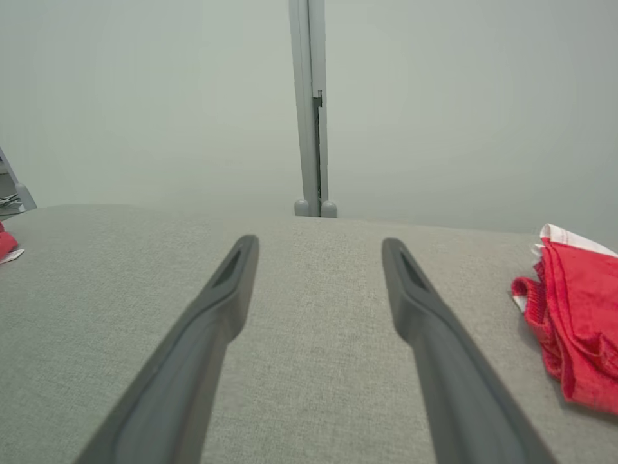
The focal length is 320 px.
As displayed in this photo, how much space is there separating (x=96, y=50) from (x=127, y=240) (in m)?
0.581

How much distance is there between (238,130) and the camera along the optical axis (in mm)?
738

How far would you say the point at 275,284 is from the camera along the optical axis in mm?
335

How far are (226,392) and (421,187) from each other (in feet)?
1.959

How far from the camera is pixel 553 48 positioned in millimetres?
494

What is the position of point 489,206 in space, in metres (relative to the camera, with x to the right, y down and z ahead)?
(0.400, -0.057, 0.670)

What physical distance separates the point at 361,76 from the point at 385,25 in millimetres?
94

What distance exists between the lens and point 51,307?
0.330m

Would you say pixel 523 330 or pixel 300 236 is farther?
pixel 300 236

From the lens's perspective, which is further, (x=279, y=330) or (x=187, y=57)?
(x=187, y=57)

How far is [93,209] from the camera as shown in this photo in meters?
0.561

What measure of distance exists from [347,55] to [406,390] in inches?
23.14

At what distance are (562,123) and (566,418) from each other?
1.855 ft

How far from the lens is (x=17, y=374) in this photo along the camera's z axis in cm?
26.5

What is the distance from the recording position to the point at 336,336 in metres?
0.271

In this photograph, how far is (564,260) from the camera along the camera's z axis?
260mm

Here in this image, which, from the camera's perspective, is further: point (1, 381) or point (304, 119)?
point (304, 119)

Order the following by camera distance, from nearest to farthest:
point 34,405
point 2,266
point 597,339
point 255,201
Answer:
point 597,339 → point 34,405 → point 2,266 → point 255,201

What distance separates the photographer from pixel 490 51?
1.716 ft

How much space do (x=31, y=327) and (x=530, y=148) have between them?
805mm

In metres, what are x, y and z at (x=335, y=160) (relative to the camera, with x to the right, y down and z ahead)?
(0.061, -0.165, 0.715)

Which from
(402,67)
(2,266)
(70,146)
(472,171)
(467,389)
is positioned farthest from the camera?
(70,146)

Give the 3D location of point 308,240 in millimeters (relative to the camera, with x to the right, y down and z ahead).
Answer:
(-1, 10, 414)
